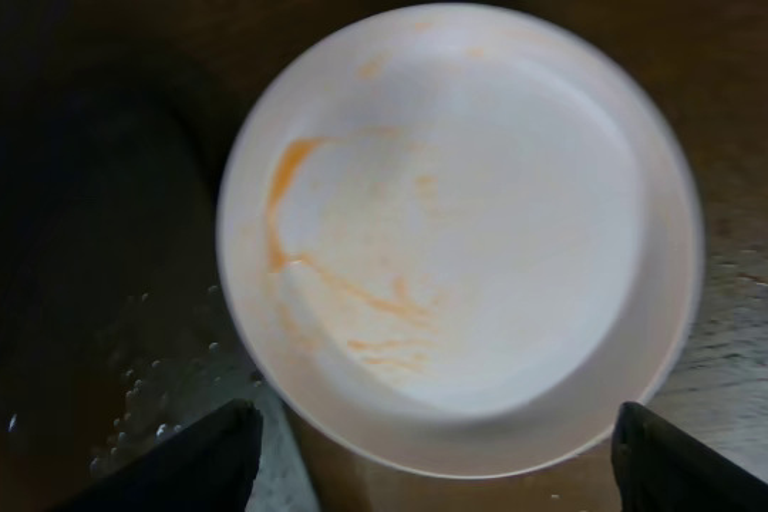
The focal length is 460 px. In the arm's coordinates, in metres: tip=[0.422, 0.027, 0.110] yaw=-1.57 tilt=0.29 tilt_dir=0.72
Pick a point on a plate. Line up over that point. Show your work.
Plate: pixel (458, 226)
Spot straight below the gripper: (485, 279)
Gap right in the image: about -0.012 m
Gap up in the image: about 0.023 m
Image right, in the arm's axes = (cos(yaw), sin(yaw)) = (cos(-1.57), sin(-1.57)) = (0.001, -1.000)
Image up, in the arm's axes = (-sin(yaw), cos(yaw)) = (1.000, 0.001)
Move = gap right * image right + gap up * image up = -0.012 * (0.001, -1.000) + 0.023 * (1.000, 0.001) = (0.023, 0.012) m
New position = tip + move = (0.422, 0.027) + (0.023, 0.012) = (0.445, 0.039) m
Length of the move = sqrt(0.023^2 + 0.012^2) = 0.026 m
Lined up to begin with (within 0.02 m)? 0.026 >= 0.02, so no
